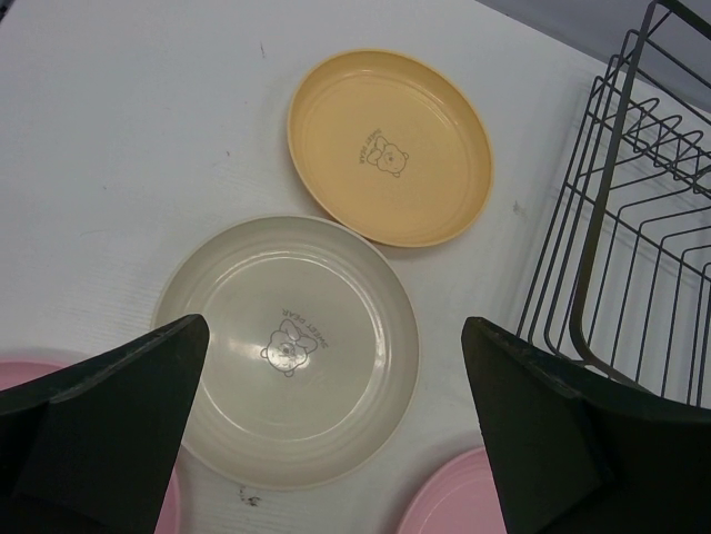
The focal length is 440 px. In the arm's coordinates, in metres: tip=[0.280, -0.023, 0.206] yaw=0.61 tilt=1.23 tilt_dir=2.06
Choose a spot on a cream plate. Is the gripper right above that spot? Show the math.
Cream plate: pixel (278, 278)
Where the gripper would land: (264, 375)
Error right in the picture ≈ 0.006 m
Error up in the picture ≈ 0.076 m
Picture right, in the arm's axes = (cos(yaw), sin(yaw)) = (cos(0.61), sin(0.61)) = (0.820, 0.573)
Picture up, in the arm's axes = (-sin(yaw), cos(yaw)) = (-0.573, 0.820)
Move = error right × picture right + error up × picture up = 0.006 × (0.820, 0.573) + 0.076 × (-0.573, 0.820) = (-0.039, 0.066) m
New position = tip + move = (0.280, -0.023) + (-0.039, 0.066) = (0.241, 0.043) m
Length of the move = √((-0.039)² + 0.066²) = 0.077 m
Lined up (within 0.02 m)? 0.077 ≥ 0.02, so no
